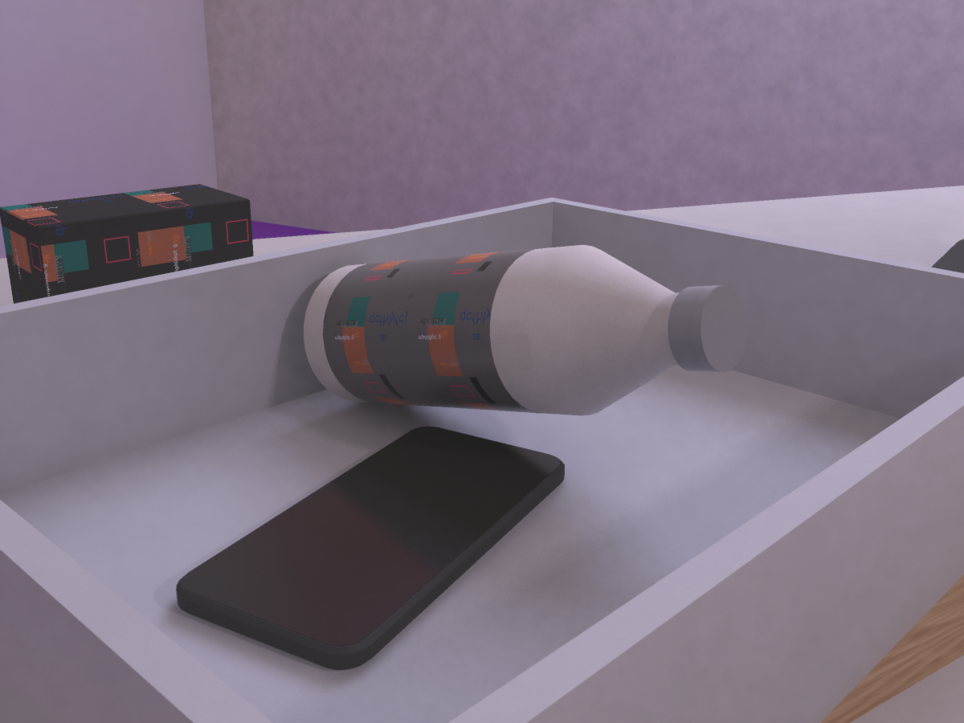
the bottle seen at <512, 331> depth value	372 mm
range to the phone seen at <370, 546>	346 mm
distance to the spot at <459, 159> minus distance to the spot at <634, 618>	3561 mm
the spot at <537, 287> range from camera	369 mm
camera-to-spot at <621, 328> distance	356 mm
